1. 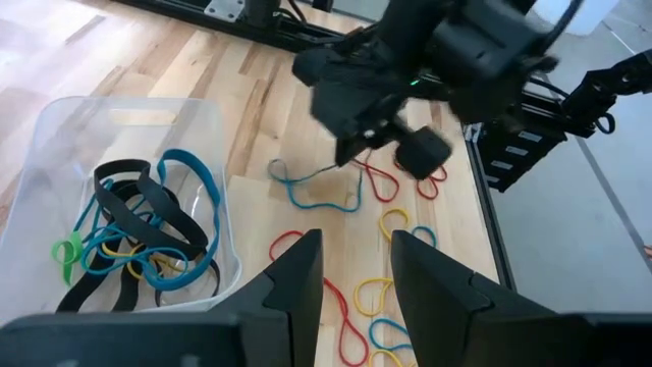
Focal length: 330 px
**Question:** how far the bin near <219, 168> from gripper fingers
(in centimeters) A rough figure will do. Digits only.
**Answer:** 29

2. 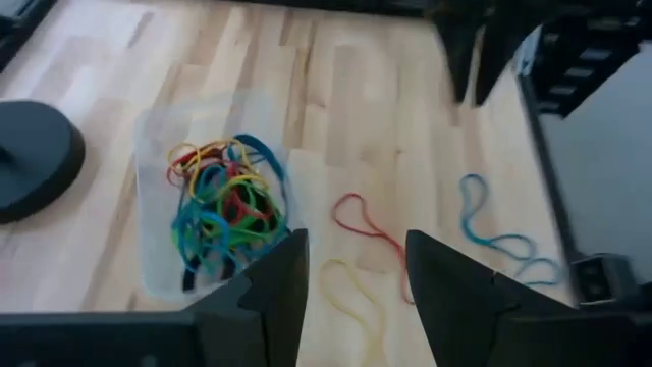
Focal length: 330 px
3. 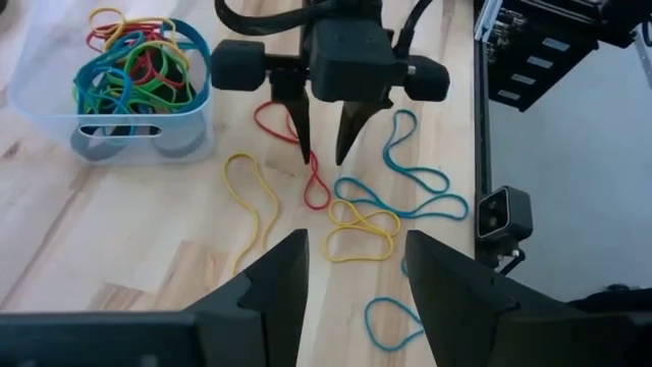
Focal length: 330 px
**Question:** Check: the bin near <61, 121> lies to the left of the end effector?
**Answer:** Yes

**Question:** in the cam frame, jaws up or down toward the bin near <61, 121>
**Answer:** up

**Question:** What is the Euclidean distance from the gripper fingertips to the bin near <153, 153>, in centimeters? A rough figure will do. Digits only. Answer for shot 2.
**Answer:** 37

